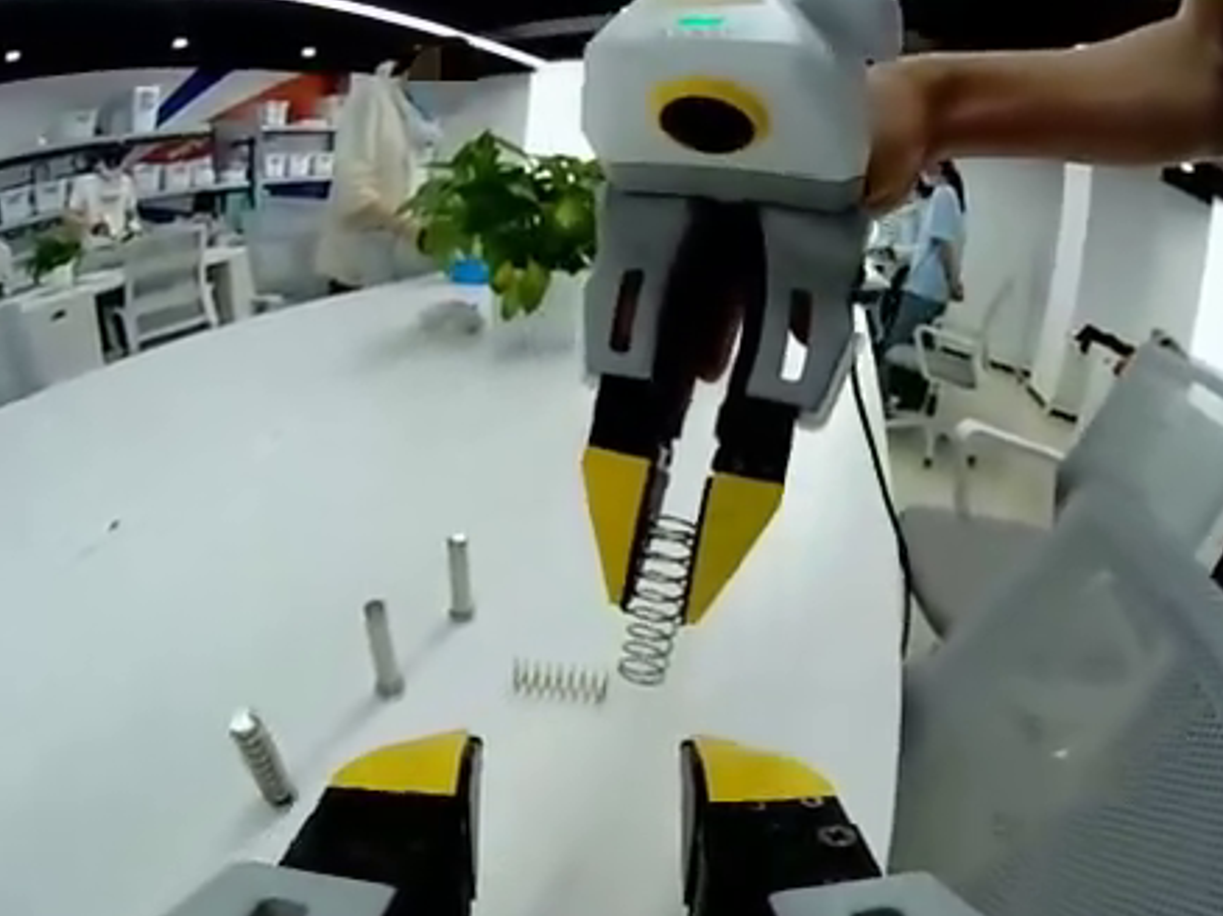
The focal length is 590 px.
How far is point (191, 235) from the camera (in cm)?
233.2
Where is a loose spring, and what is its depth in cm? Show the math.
Pixel: (559, 680)
Endpoints: (513, 676), (607, 689)
Apparent span = √((607 − 513)² + (689 − 676)²) = 95 px
Physical span ≈ 5.2 cm
Distance = focal length × physical span / apparent span = 590 × 5.2 / 95 = 32.3 cm
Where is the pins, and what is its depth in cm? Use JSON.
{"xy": [381, 646], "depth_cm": 27.1}
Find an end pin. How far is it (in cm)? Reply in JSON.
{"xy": [261, 761], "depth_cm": 19.5}
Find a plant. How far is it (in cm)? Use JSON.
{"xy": [509, 219], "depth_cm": 76.7}
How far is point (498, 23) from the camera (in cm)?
454.0
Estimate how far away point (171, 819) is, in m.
0.187
